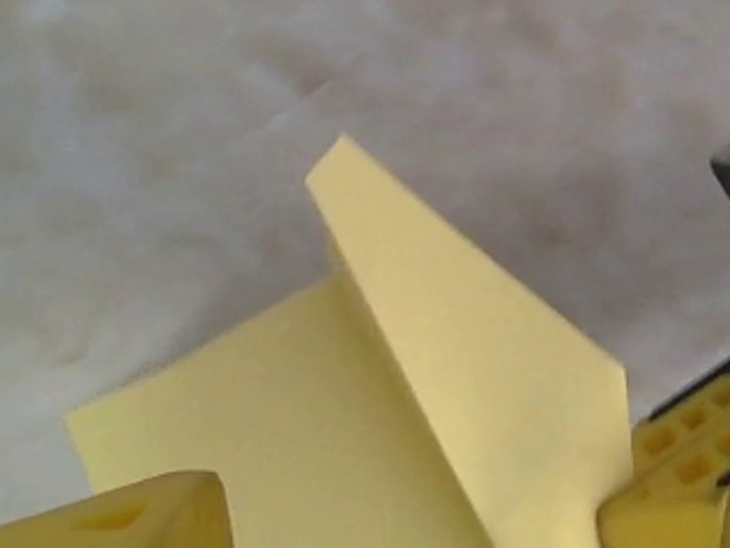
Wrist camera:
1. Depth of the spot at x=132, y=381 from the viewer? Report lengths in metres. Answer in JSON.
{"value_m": 0.310}
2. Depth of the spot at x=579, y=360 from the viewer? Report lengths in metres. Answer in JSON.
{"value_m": 0.237}
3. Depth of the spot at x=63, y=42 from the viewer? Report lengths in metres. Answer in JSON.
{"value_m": 0.344}
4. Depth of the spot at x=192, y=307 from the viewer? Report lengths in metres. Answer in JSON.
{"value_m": 0.330}
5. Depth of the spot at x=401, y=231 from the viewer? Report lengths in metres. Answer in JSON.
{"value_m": 0.233}
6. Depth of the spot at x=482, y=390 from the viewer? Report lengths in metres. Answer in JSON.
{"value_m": 0.236}
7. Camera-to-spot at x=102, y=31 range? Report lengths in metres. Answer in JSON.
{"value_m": 0.353}
